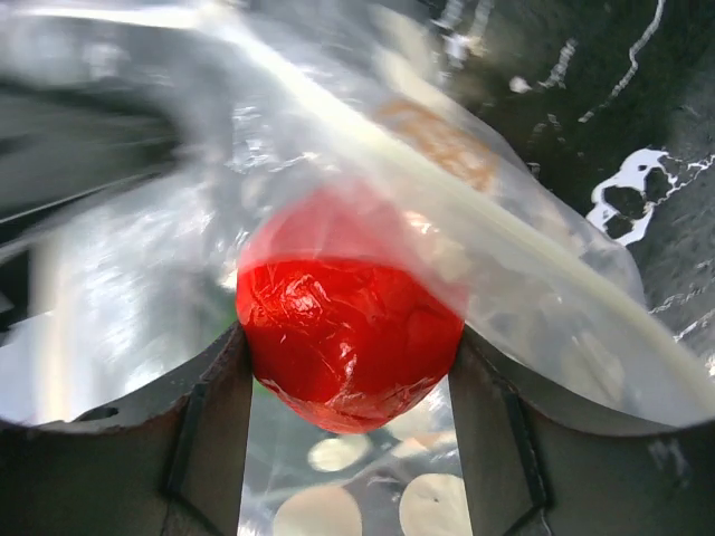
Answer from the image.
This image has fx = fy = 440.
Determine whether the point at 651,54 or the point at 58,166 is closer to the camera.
the point at 58,166
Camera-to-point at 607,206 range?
17.4 centimeters
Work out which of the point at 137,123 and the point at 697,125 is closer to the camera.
the point at 137,123
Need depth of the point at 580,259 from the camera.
17.4 centimeters
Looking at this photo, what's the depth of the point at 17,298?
30.5 centimeters
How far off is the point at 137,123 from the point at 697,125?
18.0 centimeters
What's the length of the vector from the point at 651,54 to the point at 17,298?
38.9 centimeters
